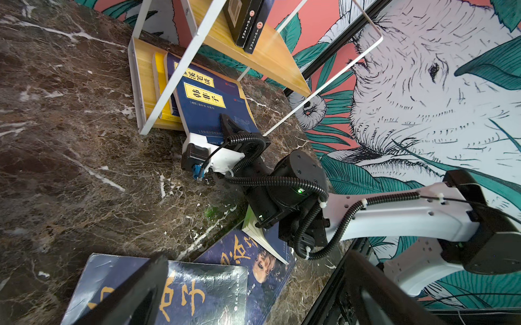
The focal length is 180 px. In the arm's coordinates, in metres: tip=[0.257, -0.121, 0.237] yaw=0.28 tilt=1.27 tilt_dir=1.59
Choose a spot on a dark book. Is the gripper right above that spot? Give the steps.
Dark book: pixel (203, 297)
Spot straight below the gripper: (136, 300)
Gap right in the image ≈ 0.076 m
Gap up in the image ≈ 0.005 m
Image right, in the arm's axes = (cos(yaw), sin(yaw)) = (cos(0.28), sin(0.28)) = (0.961, 0.276)
Image up, in the arm's axes = (-sin(yaw), cos(yaw)) = (-0.276, 0.961)
Move = gap right * image right + gap up * image up = 0.076 * (0.961, 0.276) + 0.005 * (-0.276, 0.961) = (0.072, 0.026) m
Goal = tip + move = (0.257, -0.121) + (0.072, 0.026) = (0.329, -0.095) m
Distance to move = sqrt(0.072^2 + 0.026^2) = 0.077 m
Lined up (within 0.02 m)? 0.077 >= 0.02, so no
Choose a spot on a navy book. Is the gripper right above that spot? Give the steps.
Navy book: pixel (236, 249)
Spot straight below the gripper: (136, 300)
Gap right in the image ≈ 0.134 m
Gap up in the image ≈ 0.074 m
Image right, in the arm's axes = (cos(yaw), sin(yaw)) = (cos(0.28), sin(0.28)) = (0.961, 0.276)
Image up, in the arm's axes = (-sin(yaw), cos(yaw)) = (-0.276, 0.961)
Move = gap right * image right + gap up * image up = 0.134 * (0.961, 0.276) + 0.074 * (-0.276, 0.961) = (0.108, 0.108) m
Goal = tip + move = (0.257, -0.121) + (0.108, 0.108) = (0.365, -0.013) m
Distance to move = sqrt(0.108^2 + 0.108^2) = 0.153 m
Lined up (within 0.02 m)? 0.153 >= 0.02, so no
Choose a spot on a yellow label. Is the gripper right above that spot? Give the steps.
Yellow label: pixel (196, 93)
Spot straight below the gripper: (136, 300)
Gap right in the image ≈ -0.027 m, after correcting for the viewing angle (in raw pixels, the point is right of the landing spot)
Gap up in the image ≈ 0.312 m
Image right, in the arm's axes = (cos(yaw), sin(yaw)) = (cos(0.28), sin(0.28)) = (0.961, 0.276)
Image up, in the arm's axes = (-sin(yaw), cos(yaw)) = (-0.276, 0.961)
Move = gap right * image right + gap up * image up = -0.027 * (0.961, 0.276) + 0.312 * (-0.276, 0.961) = (-0.112, 0.292) m
Goal = tip + move = (0.257, -0.121) + (-0.112, 0.292) = (0.145, 0.171) m
Distance to move = sqrt((-0.112)^2 + 0.292^2) = 0.313 m
Lined up (within 0.02 m)? 0.313 >= 0.02, so no
